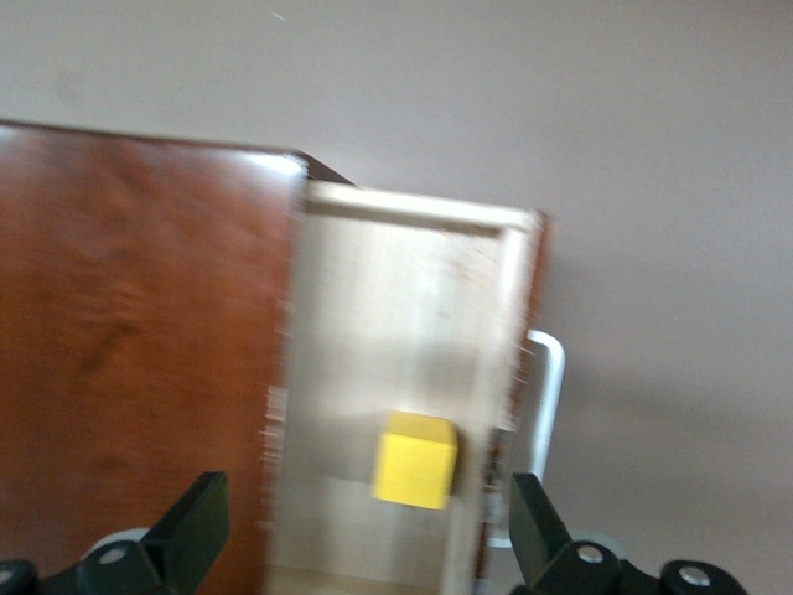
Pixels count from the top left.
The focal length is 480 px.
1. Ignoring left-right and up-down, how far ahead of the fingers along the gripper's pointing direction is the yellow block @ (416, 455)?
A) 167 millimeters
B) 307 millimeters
A
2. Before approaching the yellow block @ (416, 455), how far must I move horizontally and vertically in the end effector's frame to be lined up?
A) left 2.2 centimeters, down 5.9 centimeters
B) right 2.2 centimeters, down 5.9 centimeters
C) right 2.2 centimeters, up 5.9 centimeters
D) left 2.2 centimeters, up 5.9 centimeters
B
